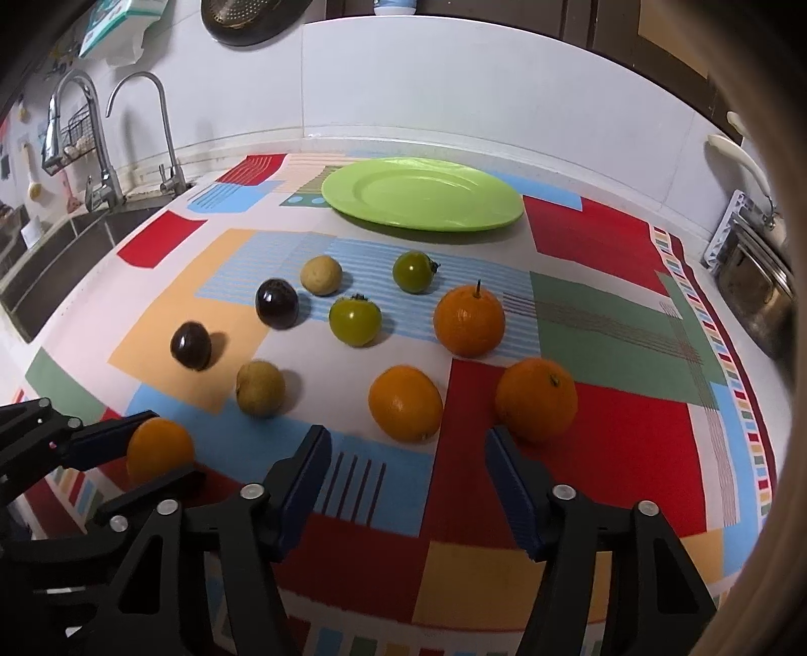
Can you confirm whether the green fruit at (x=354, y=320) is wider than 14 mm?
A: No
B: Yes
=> B
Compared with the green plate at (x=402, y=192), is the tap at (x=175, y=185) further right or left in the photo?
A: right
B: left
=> B
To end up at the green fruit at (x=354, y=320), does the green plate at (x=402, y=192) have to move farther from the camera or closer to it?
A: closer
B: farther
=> A
